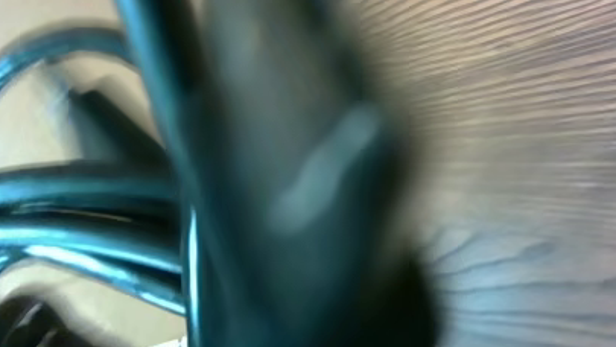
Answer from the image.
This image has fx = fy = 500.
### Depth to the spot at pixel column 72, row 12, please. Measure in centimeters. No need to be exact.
Estimated at 76 centimeters.

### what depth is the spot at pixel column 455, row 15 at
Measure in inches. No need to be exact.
Approximately 10 inches.

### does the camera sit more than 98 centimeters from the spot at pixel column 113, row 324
nope

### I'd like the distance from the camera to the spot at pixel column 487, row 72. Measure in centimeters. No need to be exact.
I'd estimate 25 centimeters.

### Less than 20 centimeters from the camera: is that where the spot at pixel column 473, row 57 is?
nope

